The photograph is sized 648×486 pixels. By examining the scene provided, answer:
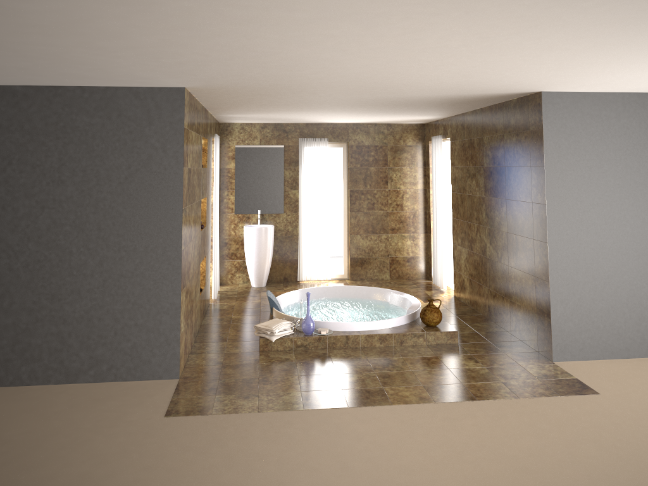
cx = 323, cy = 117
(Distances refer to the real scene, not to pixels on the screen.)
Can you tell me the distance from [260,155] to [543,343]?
16.1 ft

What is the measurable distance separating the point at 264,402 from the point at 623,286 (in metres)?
3.45

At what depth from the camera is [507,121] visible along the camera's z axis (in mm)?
5971

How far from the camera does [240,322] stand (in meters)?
6.33

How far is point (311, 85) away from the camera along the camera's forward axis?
4.82m

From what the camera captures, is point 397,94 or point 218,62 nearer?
point 218,62

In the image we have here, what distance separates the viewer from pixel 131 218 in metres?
4.72

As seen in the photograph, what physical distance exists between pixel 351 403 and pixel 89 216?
263 cm

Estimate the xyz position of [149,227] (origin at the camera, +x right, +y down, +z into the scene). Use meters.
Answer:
(-1.51, 0.95, 4.73)

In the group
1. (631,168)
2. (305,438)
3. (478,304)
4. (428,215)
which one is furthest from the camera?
(428,215)

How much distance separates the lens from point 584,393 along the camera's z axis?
4.30m

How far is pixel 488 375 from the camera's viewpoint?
4683mm

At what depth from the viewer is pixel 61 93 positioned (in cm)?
475

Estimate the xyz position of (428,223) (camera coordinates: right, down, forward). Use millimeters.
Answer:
(1682, 1700, 8782)

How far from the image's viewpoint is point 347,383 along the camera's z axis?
4.52m

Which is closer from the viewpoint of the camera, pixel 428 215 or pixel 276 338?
pixel 276 338

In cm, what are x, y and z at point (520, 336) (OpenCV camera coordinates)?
(202, 226, 563)

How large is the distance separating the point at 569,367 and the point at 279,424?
2.72 m

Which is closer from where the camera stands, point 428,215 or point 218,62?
point 218,62

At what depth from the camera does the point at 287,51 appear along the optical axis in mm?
3402

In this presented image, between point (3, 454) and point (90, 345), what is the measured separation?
118 cm

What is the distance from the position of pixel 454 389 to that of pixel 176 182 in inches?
113

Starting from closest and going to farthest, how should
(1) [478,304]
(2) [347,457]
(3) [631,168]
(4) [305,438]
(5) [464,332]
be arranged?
1. (2) [347,457]
2. (4) [305,438]
3. (3) [631,168]
4. (5) [464,332]
5. (1) [478,304]
